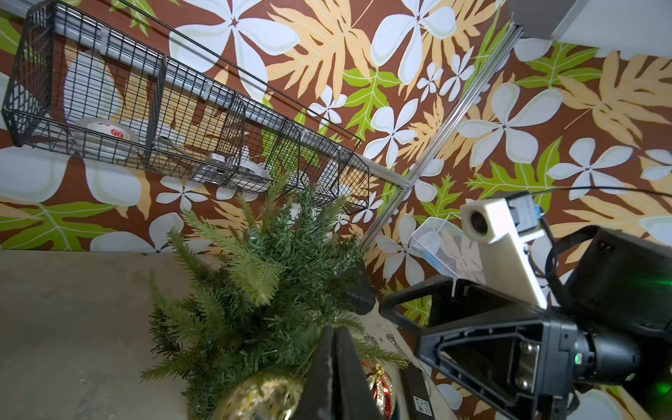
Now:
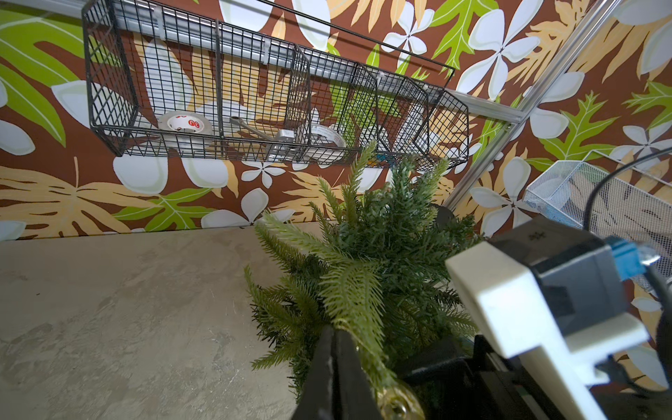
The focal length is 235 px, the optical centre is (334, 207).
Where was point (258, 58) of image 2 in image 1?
[199, 93]
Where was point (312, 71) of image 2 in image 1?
[247, 115]
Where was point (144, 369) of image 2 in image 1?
out of view
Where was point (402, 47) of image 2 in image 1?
[323, 115]
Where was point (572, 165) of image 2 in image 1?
[440, 222]
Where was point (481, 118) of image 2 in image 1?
[382, 180]
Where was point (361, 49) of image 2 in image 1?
[291, 109]
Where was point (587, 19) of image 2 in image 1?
[443, 127]
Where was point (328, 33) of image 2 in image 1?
[264, 90]
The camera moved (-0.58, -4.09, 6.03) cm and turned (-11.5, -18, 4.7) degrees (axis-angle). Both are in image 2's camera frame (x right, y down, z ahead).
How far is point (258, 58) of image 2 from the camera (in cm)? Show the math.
In image 1: (199, 93)
Lens distortion: small, but non-square pixels can throw off triangulation
Estimated depth ≈ 35.3 cm
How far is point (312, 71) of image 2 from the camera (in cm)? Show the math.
In image 1: (247, 115)
Lens distortion: small, but non-square pixels can throw off triangulation
Estimated depth ≈ 39.4 cm
